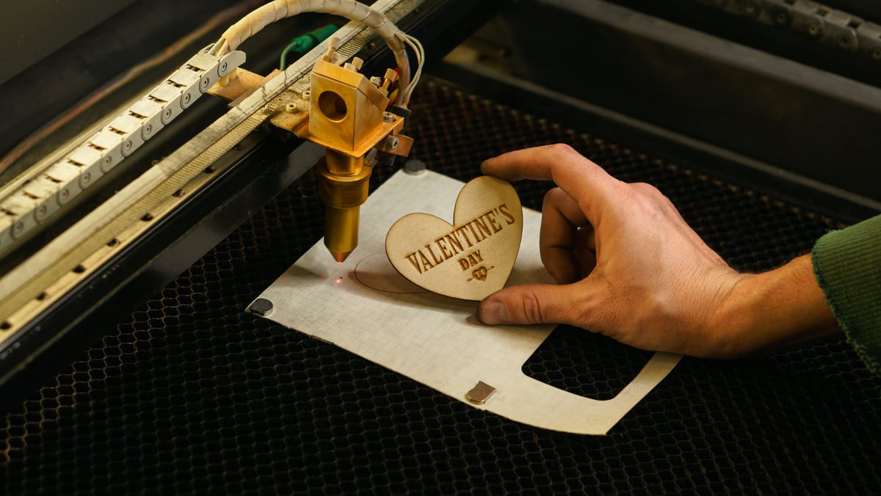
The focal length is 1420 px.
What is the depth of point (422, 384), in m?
0.746
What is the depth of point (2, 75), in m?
0.823
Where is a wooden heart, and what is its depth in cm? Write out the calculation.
Location: (462, 242)
Edge pixels: (400, 272), (521, 212)
Apparent span = sqrt((521 - 400)^2 + (272 - 212)^2) = 135 px
Actual span ≈ 7.5 cm
Depth = focal length * actual span / apparent span = 1420 * 7.5 / 135 = 78.9 cm
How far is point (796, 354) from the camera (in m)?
0.788
